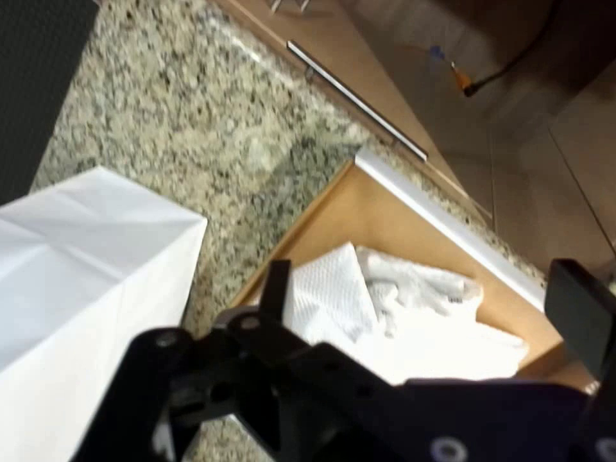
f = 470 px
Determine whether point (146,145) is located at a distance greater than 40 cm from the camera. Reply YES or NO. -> YES.
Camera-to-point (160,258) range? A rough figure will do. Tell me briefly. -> The range from the camera to point (160,258) is 48 cm.
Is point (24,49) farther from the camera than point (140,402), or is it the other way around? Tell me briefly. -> From the camera's viewpoint, the farther of point (24,49) and point (140,402) is point (24,49).
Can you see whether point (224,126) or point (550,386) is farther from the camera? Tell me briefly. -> Of the two, point (224,126) and point (550,386), the farther is point (224,126).
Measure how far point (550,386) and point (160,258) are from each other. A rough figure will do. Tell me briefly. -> A string stretched from point (550,386) to point (160,258) would measure 43 cm.
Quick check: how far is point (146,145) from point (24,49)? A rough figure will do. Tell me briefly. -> The 3D distance between point (146,145) and point (24,49) comes to 131 cm.
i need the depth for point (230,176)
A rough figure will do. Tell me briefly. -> From where the picture was taken, point (230,176) is about 52 cm away.
